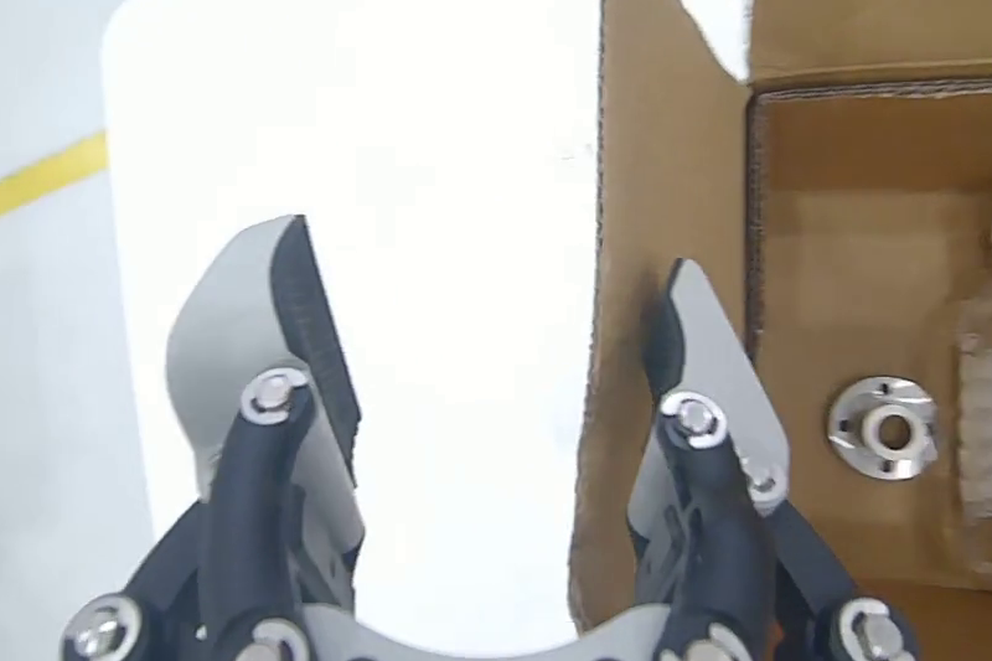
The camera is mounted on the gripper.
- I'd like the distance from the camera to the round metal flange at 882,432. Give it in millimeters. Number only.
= 307
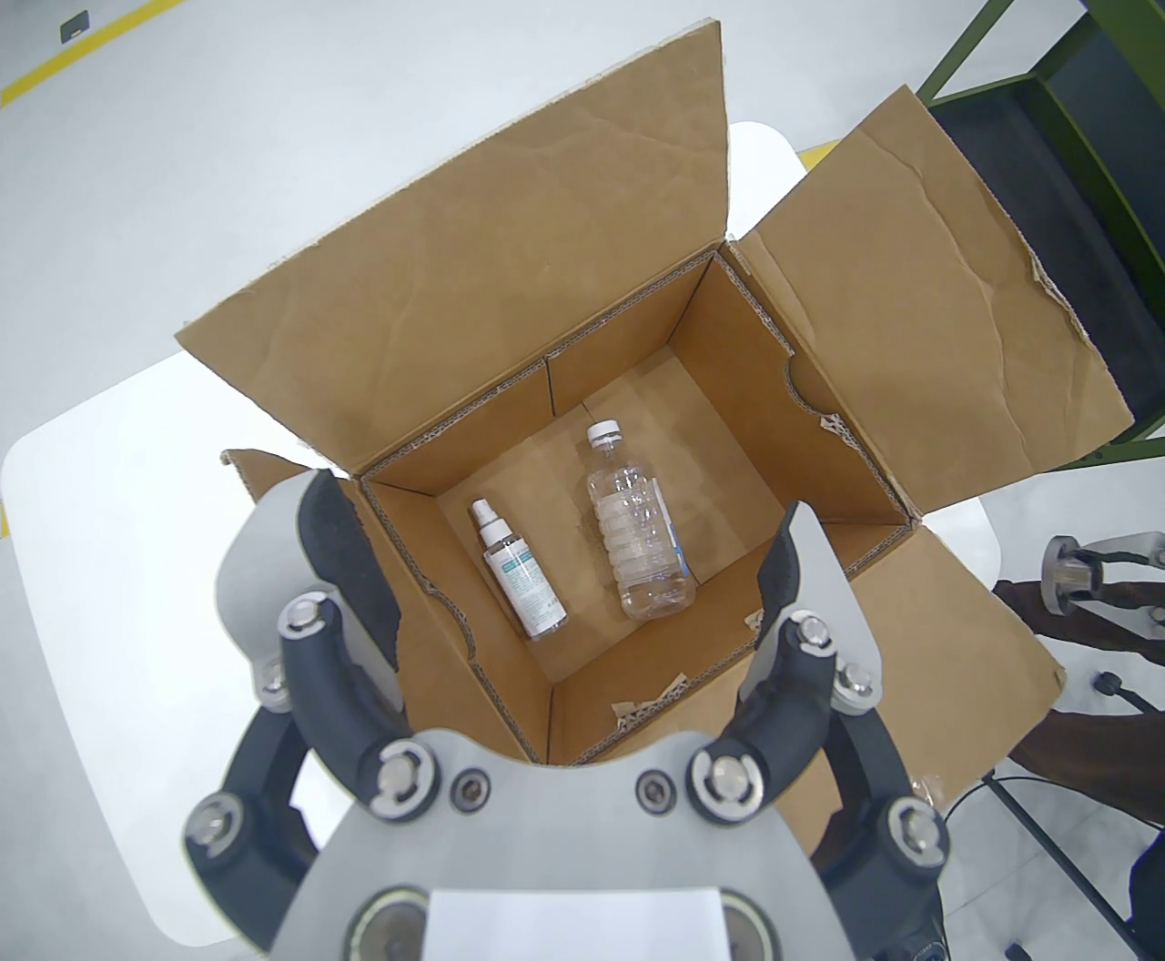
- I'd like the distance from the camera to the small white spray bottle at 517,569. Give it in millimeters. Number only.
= 390
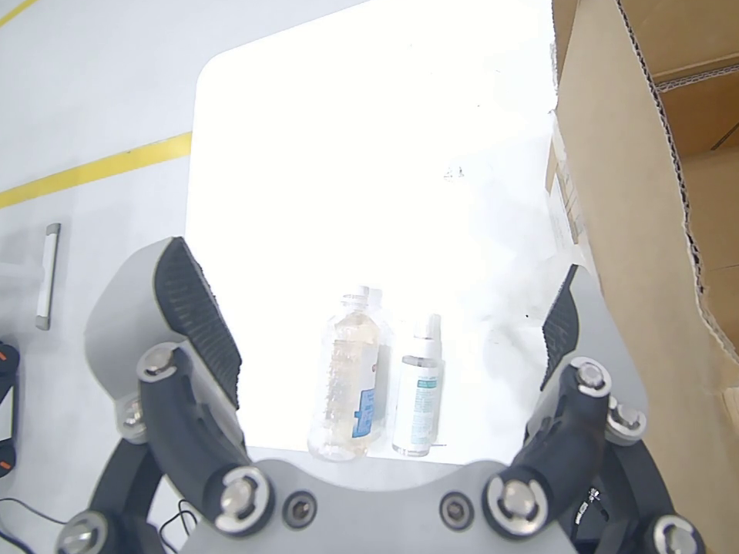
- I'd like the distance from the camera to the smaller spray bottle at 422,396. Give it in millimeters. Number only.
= 368
